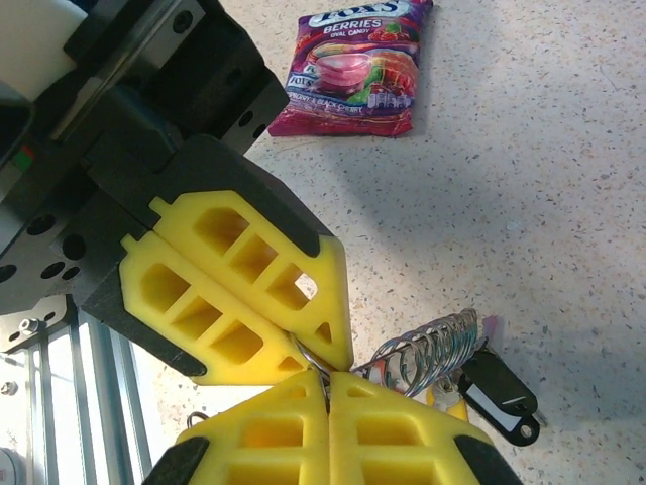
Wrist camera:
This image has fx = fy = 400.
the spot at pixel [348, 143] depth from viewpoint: 339 millimetres
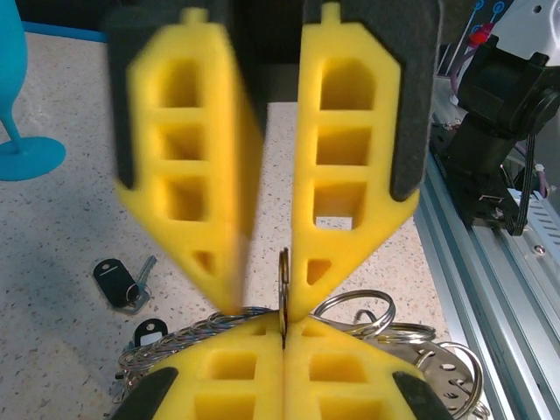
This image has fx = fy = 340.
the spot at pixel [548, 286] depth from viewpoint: 310 millimetres
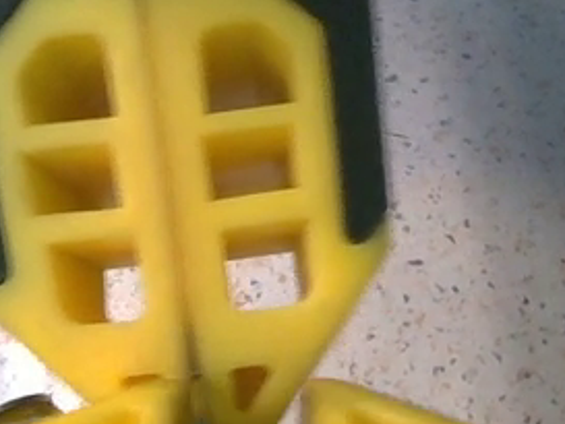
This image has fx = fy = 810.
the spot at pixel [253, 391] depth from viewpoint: 101 millimetres
